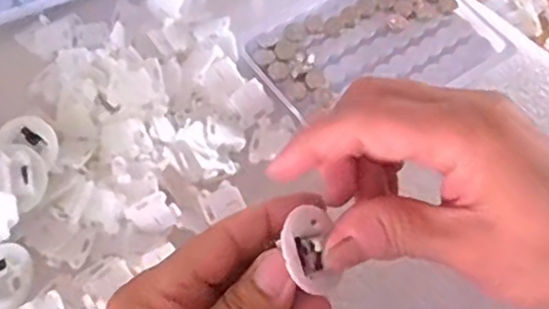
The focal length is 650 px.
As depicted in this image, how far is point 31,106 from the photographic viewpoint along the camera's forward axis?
1.109 ft

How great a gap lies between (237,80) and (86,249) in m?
0.114

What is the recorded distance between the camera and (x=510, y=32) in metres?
0.369

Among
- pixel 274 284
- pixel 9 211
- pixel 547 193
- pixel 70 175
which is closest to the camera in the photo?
pixel 547 193

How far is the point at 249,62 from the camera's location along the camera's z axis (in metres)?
0.350

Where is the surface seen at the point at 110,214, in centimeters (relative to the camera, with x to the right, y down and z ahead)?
(-7.6, 2.8, 30.4)

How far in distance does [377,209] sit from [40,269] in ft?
0.527

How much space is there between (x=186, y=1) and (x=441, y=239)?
0.203 metres

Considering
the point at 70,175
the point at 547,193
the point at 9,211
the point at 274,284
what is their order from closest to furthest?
the point at 547,193 → the point at 274,284 → the point at 9,211 → the point at 70,175

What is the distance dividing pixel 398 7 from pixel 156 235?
18.6cm

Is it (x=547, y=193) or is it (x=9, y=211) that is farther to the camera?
(x=9, y=211)

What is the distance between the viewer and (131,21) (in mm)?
367

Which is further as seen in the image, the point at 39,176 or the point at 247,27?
the point at 247,27

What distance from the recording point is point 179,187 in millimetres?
312

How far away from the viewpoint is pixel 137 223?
0.997 feet

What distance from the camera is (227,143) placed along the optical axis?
327 millimetres

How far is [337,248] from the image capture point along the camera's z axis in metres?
0.237

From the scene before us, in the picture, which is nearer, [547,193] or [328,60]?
[547,193]

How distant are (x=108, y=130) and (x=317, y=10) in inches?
5.35

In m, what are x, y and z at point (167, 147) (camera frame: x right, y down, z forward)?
(-0.052, -0.003, 0.315)

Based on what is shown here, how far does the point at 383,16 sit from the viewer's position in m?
0.369

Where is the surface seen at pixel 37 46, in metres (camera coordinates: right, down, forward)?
(-0.129, -0.059, 0.357)

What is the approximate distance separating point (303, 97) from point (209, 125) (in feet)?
0.170
